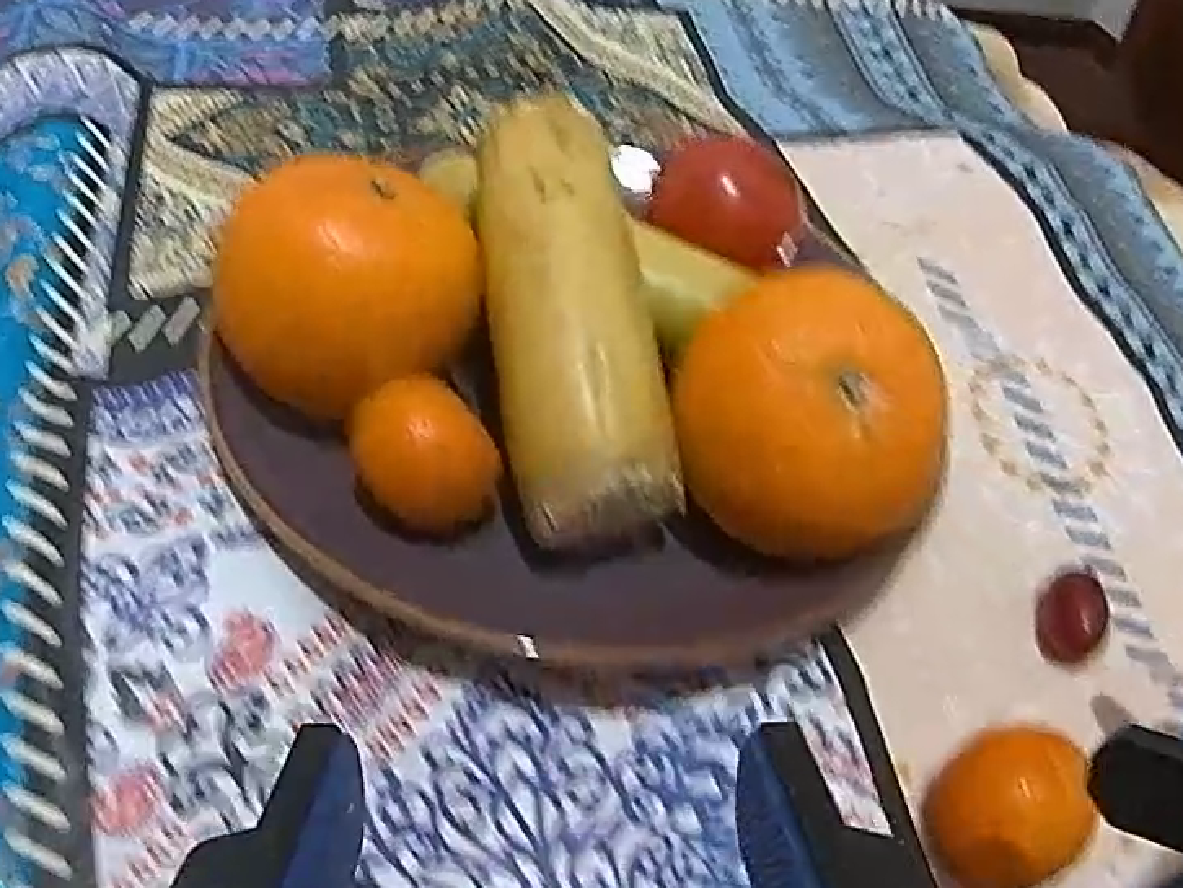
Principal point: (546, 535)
pos of the small tangerine relative to cam, x forward, y right, z down, in cm
[20.7, -2.7, -0.9]
From the gripper camera's point of view, where exactly is the corn cob? Please answer with x, y, z in cm using the axes x forward, y right, z down.
[21.1, 0.4, -3.6]
